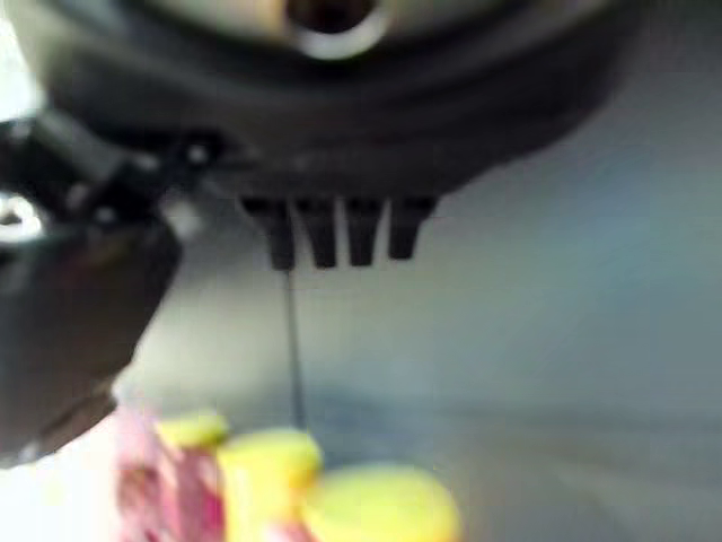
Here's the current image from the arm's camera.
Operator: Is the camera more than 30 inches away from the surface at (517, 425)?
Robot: nope
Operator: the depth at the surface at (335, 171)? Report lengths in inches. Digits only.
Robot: 2.5
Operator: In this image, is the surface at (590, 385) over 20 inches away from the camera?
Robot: nope
